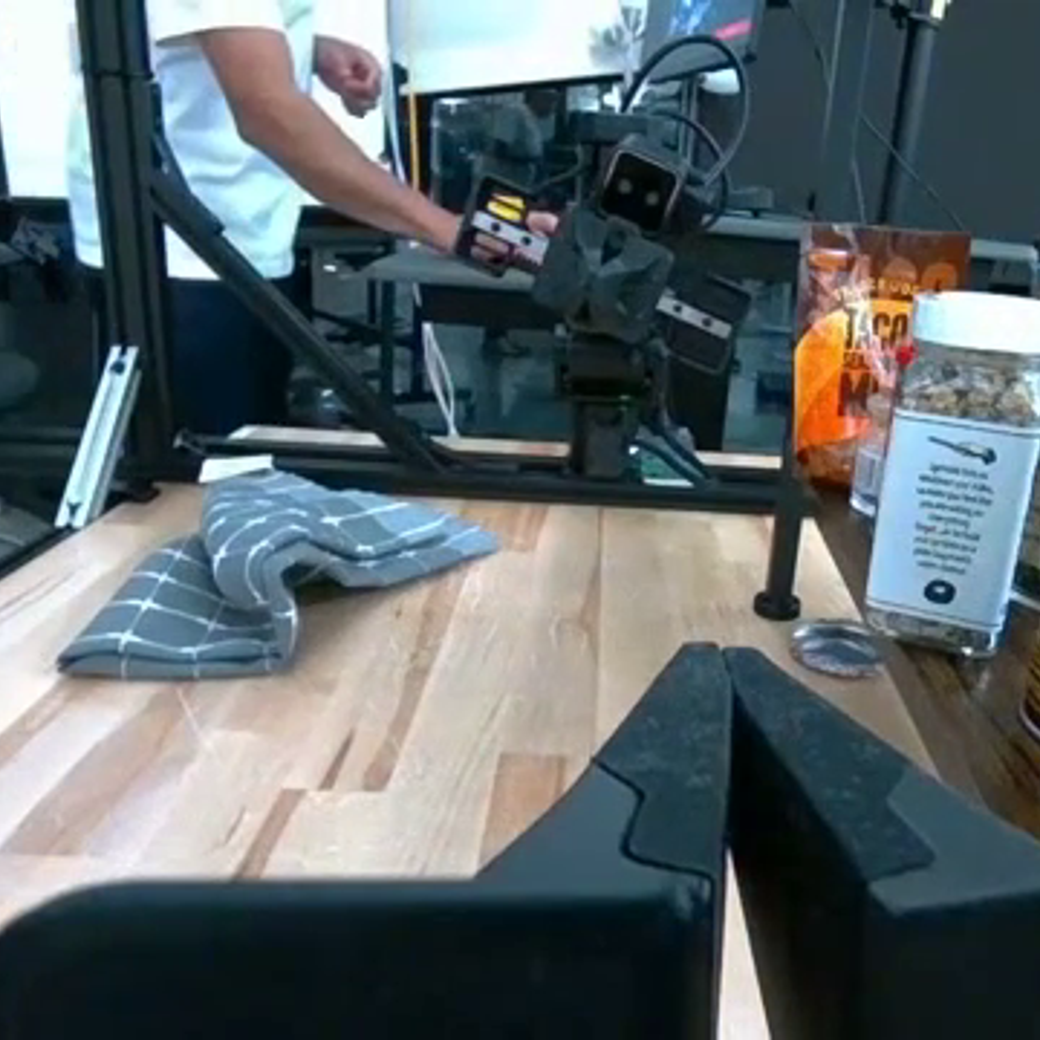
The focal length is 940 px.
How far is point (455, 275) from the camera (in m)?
1.084
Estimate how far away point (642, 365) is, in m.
0.722
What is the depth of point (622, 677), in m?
0.501
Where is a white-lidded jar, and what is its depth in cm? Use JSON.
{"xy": [986, 336], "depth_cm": 26.4}
